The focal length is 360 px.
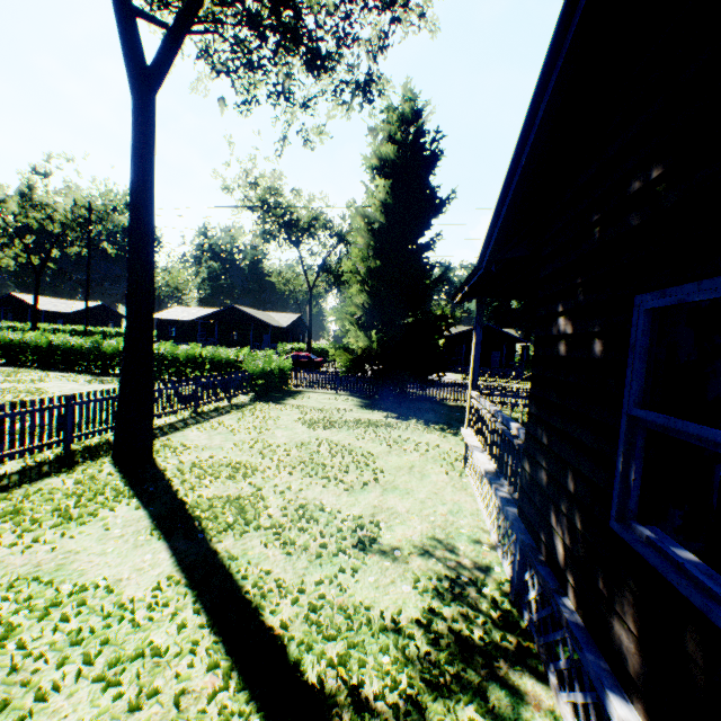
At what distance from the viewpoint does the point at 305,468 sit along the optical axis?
28.4 ft

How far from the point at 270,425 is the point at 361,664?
9625mm

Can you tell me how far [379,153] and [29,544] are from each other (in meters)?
19.4

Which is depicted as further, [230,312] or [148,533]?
[230,312]

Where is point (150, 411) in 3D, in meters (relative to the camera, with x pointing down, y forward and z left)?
(1.18, 8.30, 4.84)

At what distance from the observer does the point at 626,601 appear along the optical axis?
2.28m

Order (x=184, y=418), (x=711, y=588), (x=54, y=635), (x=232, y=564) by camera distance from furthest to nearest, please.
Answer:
(x=184, y=418), (x=232, y=564), (x=54, y=635), (x=711, y=588)

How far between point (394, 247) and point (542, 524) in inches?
697

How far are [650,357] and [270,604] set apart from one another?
4484 millimetres

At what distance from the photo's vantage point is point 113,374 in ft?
72.8

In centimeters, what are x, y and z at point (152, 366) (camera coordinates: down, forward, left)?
(14, 835, 482)

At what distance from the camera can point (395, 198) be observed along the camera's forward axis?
1817 centimetres

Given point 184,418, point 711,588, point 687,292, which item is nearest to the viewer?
point 711,588

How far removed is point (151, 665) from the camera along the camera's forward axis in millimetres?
3322

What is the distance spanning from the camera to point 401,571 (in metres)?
4.96

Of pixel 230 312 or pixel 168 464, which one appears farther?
pixel 230 312

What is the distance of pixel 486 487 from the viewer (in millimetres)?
6910

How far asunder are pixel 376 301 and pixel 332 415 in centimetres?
625

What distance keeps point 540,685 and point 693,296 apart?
12.2 feet

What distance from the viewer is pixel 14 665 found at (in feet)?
10.4

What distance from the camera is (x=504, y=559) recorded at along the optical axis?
5305 millimetres

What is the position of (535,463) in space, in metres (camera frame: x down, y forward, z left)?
(1.17, 4.08, -1.98)

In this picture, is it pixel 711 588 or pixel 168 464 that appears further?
pixel 168 464
